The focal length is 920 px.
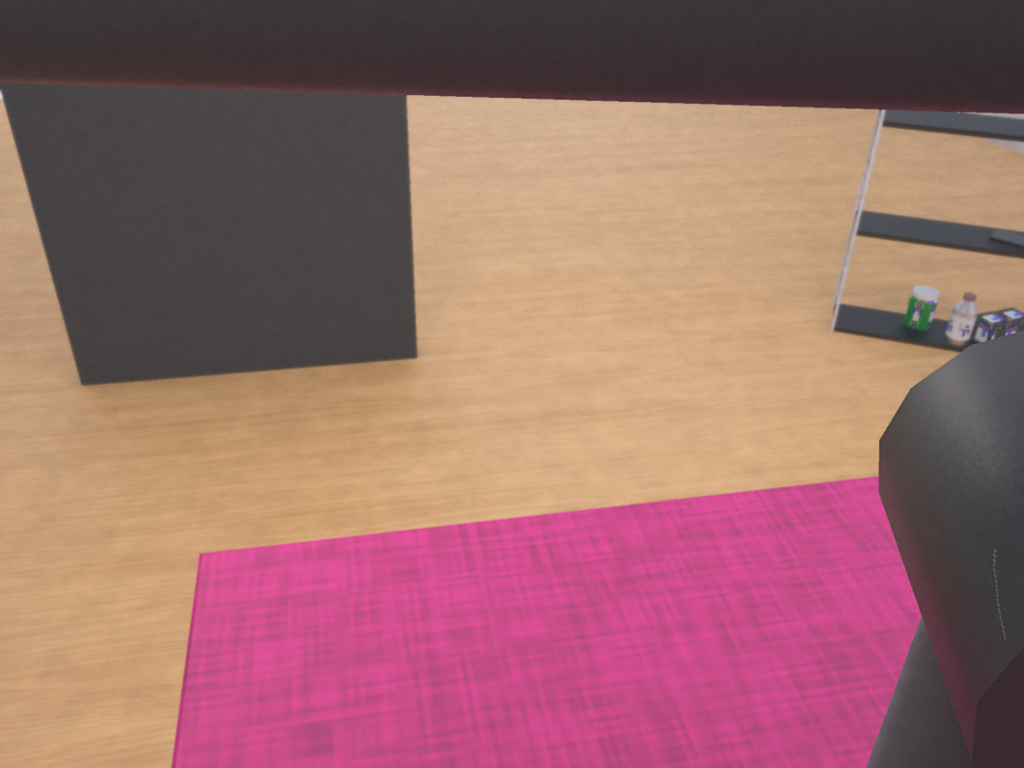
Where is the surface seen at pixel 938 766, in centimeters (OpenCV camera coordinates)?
(7.1, 6.4, 15.3)

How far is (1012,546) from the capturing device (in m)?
0.122

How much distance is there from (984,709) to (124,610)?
1.643 meters

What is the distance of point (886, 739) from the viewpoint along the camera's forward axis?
0.558 feet

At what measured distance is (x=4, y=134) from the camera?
3.706 metres

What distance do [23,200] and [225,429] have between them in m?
1.674

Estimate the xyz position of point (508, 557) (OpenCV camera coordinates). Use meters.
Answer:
(-0.001, 0.073, 0.386)

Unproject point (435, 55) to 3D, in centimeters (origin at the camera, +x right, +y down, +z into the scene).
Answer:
(-1.2, -5.3, 14.9)

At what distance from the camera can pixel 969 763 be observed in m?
0.147

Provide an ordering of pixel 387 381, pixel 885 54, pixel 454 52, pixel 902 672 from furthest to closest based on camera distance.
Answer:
pixel 387 381
pixel 902 672
pixel 454 52
pixel 885 54

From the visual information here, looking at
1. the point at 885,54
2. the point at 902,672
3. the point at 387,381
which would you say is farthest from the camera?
the point at 387,381

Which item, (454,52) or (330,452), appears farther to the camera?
(330,452)

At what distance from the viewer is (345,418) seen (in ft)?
6.733

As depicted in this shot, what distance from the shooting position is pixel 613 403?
212.5 cm

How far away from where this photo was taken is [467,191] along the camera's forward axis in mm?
3266

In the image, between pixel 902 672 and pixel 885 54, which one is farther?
pixel 902 672

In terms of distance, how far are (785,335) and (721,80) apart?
2.385 metres

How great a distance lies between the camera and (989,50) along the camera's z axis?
0.117 metres

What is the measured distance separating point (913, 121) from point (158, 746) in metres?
2.017

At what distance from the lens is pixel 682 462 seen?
1939 millimetres

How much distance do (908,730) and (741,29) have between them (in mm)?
120

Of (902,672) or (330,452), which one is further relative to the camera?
(330,452)

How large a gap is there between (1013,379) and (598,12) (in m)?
0.085
